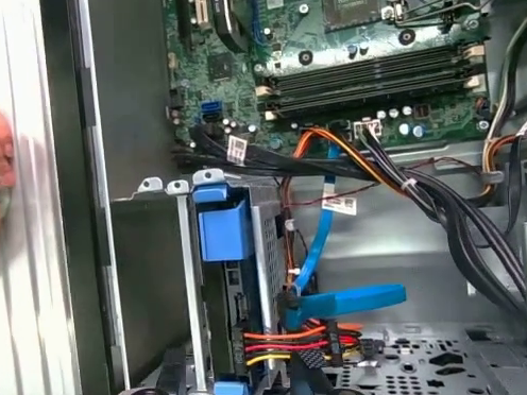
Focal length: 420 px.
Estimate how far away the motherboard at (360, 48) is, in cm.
32.5
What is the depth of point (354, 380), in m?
0.27
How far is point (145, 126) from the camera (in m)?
0.30
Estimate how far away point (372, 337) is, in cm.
33.5
